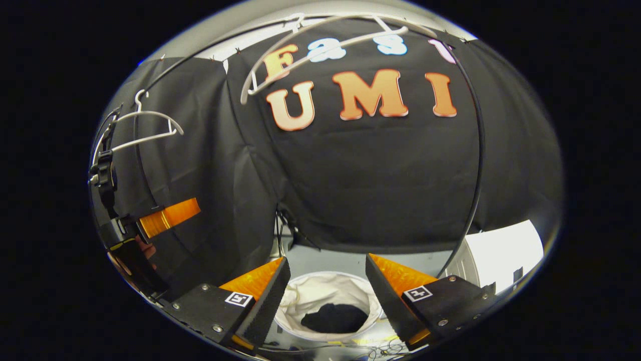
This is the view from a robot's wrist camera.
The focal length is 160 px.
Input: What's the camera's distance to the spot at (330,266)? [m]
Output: Around 1.027 meters
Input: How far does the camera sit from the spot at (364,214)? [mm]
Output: Around 1004 millimeters
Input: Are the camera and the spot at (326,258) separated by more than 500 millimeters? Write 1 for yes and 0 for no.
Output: 1
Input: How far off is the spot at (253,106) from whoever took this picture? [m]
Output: Around 0.944 meters
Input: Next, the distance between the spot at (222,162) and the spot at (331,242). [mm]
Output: Around 1056 millimeters
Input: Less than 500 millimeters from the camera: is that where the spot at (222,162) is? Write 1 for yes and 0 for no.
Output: 0
